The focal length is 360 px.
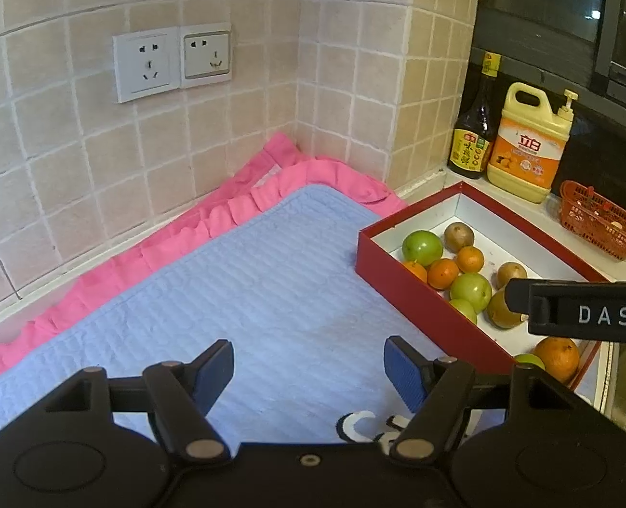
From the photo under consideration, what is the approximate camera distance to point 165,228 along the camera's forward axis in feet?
1.586

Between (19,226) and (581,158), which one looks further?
(581,158)

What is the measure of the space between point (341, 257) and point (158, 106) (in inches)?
12.55

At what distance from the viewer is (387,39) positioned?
431mm

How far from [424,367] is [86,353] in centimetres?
37.1

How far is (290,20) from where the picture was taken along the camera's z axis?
49.0 centimetres

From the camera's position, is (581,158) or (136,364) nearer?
(136,364)

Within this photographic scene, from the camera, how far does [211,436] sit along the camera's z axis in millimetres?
64

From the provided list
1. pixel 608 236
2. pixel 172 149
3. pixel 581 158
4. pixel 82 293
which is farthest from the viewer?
pixel 581 158

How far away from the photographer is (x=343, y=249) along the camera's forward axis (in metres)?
0.501

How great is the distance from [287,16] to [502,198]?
0.530 meters

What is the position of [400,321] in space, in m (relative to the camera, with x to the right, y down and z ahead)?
(0.102, 0.079, 0.405)

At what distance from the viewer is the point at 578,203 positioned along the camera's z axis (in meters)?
0.572

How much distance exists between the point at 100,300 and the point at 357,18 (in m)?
0.525

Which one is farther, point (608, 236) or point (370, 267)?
point (608, 236)

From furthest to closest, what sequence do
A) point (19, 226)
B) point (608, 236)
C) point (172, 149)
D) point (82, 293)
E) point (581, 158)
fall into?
point (581, 158) > point (608, 236) > point (172, 149) > point (82, 293) > point (19, 226)

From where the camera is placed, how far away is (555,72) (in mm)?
517

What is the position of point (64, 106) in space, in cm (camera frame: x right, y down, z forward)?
(-27.8, -16.7, 30.7)

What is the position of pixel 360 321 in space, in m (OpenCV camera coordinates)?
(0.055, 0.077, 0.403)

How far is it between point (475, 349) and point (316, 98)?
0.457 m

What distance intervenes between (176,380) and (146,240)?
1.422 ft

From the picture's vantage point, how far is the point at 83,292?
15.53 inches

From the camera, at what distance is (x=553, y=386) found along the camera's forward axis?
0.074 meters
